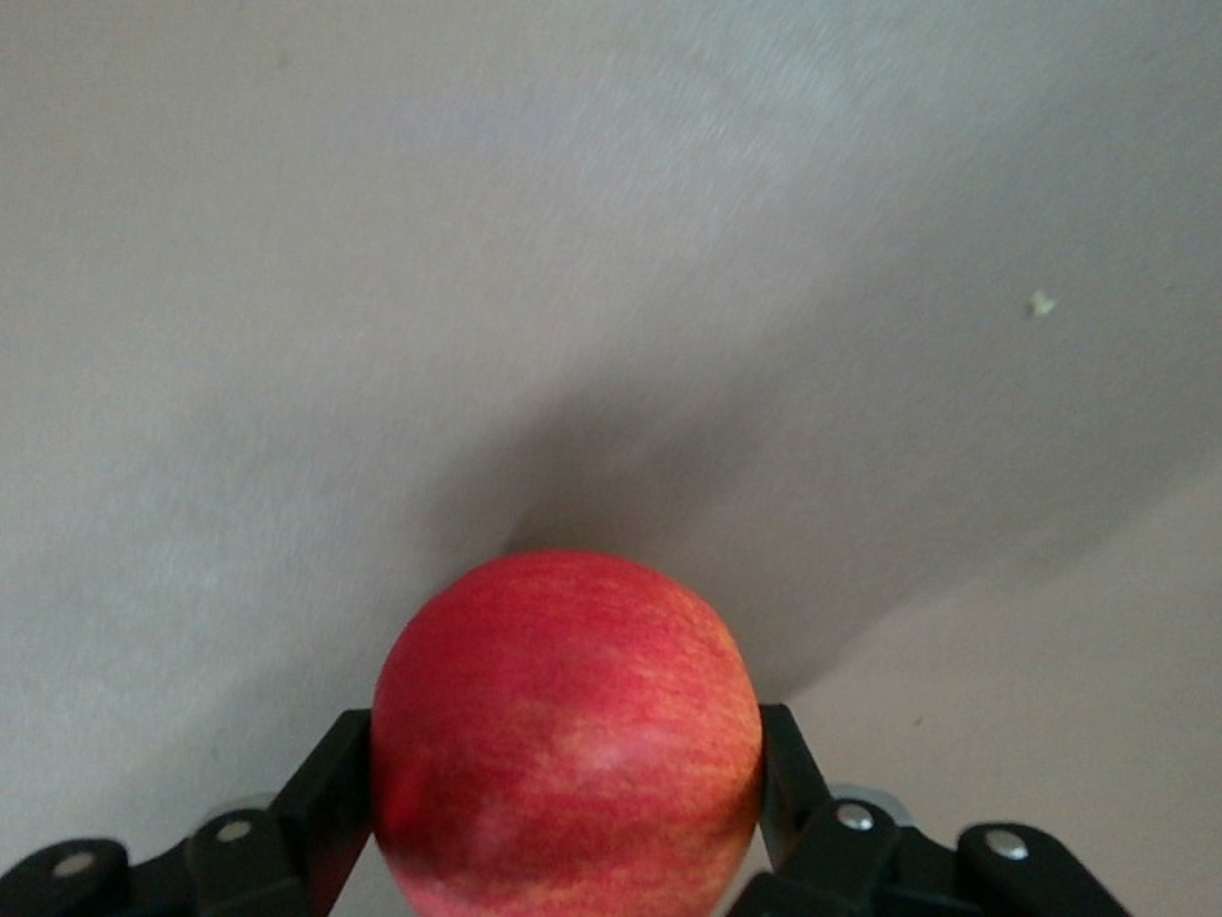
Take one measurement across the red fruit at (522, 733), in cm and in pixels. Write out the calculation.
Physical size: about 6.9 cm
Edge pixels: (373, 733), (760, 733)
Size in the image = 760 - 373 = 387 px
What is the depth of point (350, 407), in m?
0.17
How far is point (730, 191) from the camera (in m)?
0.16
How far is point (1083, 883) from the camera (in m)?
0.09
